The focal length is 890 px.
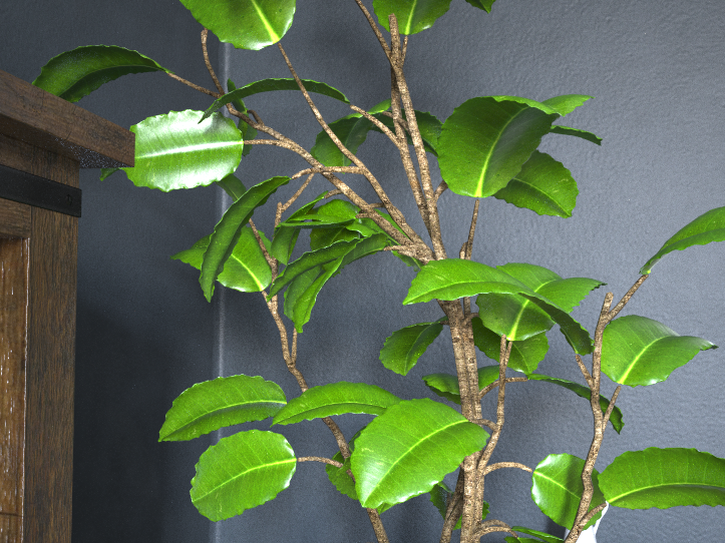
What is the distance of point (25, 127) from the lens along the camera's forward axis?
32.8 inches

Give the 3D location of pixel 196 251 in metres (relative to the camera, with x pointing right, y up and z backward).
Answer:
(-0.28, 0.03, -1.51)

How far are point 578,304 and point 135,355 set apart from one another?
115 cm

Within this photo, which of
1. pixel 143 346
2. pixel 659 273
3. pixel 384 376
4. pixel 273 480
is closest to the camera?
pixel 273 480

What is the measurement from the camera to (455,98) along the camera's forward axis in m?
2.29

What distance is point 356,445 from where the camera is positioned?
3.16ft

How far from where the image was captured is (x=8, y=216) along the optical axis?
34.0 inches

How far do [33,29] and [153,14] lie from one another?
49 centimetres

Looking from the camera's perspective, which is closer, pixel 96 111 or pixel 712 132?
pixel 96 111

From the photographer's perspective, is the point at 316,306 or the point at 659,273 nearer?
the point at 659,273

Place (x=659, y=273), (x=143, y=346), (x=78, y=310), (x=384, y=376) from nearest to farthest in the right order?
(x=78, y=310) → (x=143, y=346) → (x=659, y=273) → (x=384, y=376)

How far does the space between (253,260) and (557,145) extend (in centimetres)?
103

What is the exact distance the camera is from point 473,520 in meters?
1.11

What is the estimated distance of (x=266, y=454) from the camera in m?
1.24

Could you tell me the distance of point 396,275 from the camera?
7.52 feet

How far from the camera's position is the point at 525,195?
139cm

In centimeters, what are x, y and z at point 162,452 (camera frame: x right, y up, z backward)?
(-47, -43, -208)

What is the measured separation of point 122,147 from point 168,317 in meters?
1.18

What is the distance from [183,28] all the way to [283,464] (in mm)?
1346

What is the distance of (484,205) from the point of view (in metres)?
2.25

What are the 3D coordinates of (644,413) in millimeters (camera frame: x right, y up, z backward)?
(680, -342, -2113)

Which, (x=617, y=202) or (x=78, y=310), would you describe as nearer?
(x=78, y=310)

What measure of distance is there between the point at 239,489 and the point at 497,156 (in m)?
0.56
